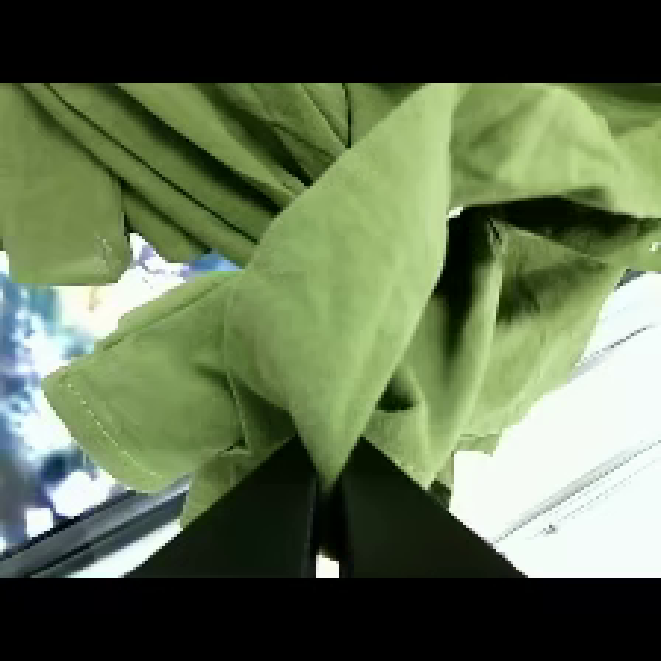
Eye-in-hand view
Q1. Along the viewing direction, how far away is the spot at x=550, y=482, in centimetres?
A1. 51.3 centimetres.

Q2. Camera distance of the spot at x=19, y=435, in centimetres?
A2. 38.9 centimetres.

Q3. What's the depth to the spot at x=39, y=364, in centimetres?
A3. 38.6 centimetres.

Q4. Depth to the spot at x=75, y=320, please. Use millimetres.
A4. 383 millimetres.

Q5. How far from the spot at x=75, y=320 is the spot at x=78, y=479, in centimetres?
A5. 9.3 centimetres.

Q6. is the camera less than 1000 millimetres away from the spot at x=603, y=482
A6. Yes.

